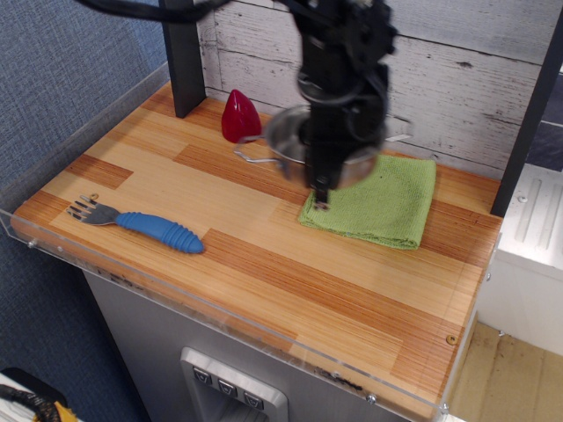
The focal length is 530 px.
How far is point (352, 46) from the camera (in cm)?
27.0
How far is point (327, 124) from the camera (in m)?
0.336
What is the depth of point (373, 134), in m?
0.341
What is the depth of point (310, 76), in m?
0.313
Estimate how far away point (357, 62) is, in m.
0.286
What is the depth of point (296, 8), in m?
0.231
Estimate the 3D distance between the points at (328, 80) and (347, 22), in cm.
4.8
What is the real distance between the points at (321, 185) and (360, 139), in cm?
4.3
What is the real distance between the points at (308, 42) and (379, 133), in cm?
8.0
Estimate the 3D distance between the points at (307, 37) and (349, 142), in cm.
8.2
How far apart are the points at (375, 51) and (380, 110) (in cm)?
3.9
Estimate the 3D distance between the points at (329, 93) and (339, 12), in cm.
6.1
